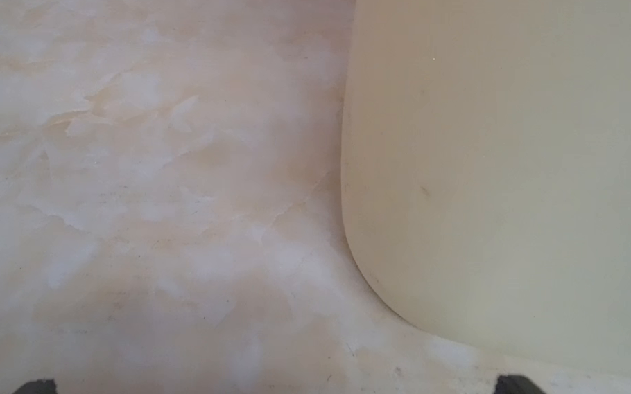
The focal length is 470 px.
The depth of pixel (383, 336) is 18.9 cm.
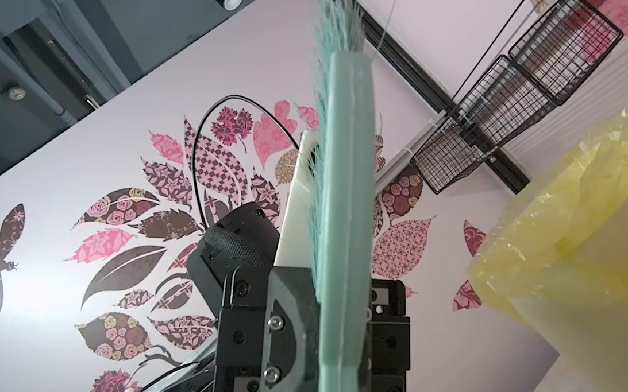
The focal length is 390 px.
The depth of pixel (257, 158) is 81.3 cm.
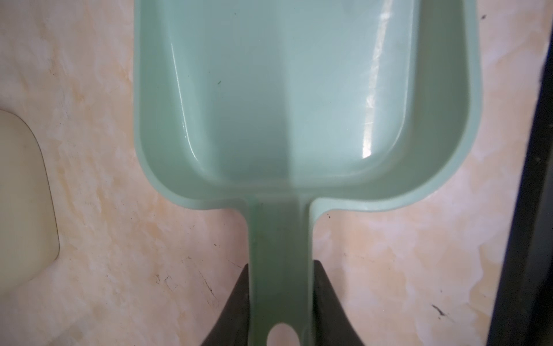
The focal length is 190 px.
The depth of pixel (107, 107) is 15.5 cm.
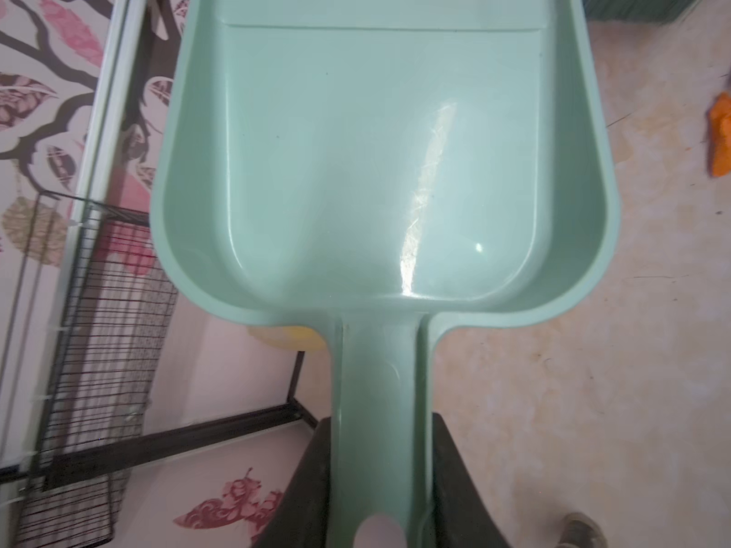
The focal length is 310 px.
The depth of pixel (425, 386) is 7.7 cm.
